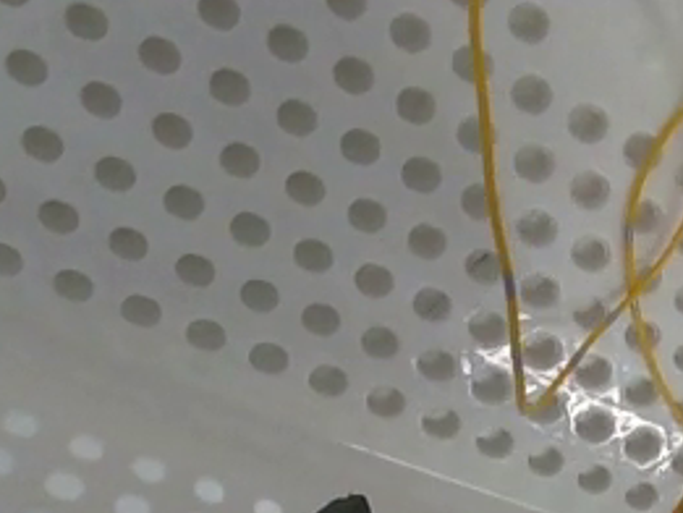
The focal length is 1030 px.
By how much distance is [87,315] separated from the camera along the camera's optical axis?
18.9 cm

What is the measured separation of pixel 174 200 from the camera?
186mm

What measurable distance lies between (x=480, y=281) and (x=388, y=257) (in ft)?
0.058

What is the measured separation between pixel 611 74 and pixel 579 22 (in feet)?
0.035

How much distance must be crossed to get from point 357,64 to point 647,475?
0.329ft

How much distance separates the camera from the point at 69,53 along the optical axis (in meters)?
0.180

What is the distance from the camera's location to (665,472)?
0.205 m

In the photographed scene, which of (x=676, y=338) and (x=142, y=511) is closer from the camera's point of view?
(x=142, y=511)

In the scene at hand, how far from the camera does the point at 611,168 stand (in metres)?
0.189

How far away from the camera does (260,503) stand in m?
0.184

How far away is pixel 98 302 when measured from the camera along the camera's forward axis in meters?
0.189

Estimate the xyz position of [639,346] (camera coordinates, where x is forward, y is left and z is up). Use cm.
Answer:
(19.8, -5.9, -1.7)

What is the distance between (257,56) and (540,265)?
0.062 m

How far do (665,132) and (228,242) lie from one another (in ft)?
0.268

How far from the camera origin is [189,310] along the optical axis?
190mm

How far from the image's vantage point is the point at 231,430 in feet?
0.635

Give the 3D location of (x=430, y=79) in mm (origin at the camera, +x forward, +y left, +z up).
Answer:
(184, -16, 30)

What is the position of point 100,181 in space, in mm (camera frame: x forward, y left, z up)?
(185, 39, 12)
